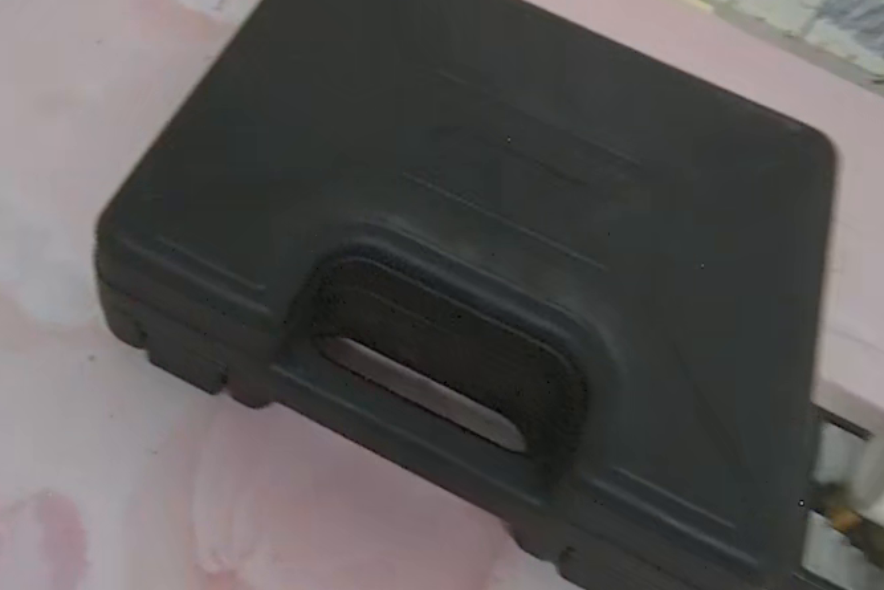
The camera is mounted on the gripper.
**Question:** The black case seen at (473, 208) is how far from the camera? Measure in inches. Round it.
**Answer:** The camera is 12 in from the black case seen at (473, 208).

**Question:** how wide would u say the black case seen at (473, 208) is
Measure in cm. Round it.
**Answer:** It's about 23 cm across.

